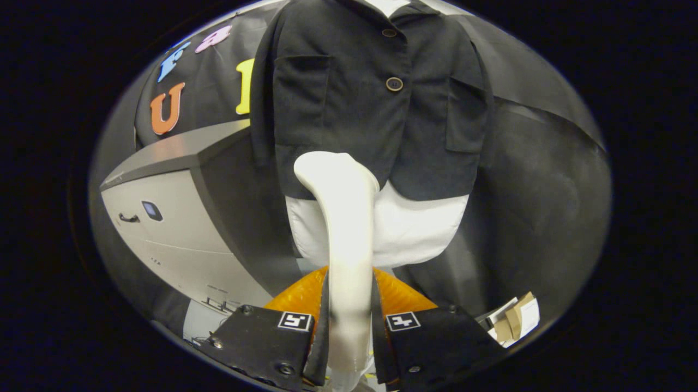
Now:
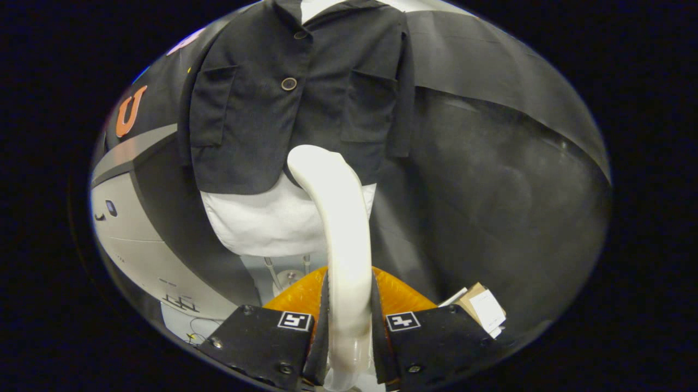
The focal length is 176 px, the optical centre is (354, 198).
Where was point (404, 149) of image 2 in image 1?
[489, 159]
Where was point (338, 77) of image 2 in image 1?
[438, 82]
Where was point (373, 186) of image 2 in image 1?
[465, 197]
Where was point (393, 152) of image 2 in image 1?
[483, 162]
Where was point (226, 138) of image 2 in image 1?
[326, 137]
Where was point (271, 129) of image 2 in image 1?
[379, 132]
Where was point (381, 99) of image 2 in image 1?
[476, 110]
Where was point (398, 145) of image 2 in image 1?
[487, 155]
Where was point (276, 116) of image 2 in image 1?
[385, 117]
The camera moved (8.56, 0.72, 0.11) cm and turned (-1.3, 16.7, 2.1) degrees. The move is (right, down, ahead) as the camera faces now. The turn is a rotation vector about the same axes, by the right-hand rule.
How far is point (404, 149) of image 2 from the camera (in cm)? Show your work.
In image 1: (489, 159)
Lens distortion: too large to triangulate
Depth by eye ≈ 33.2 cm
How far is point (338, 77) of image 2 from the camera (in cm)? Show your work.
In image 1: (438, 82)
Lens distortion: too large to triangulate
Depth by eye ≈ 19.9 cm
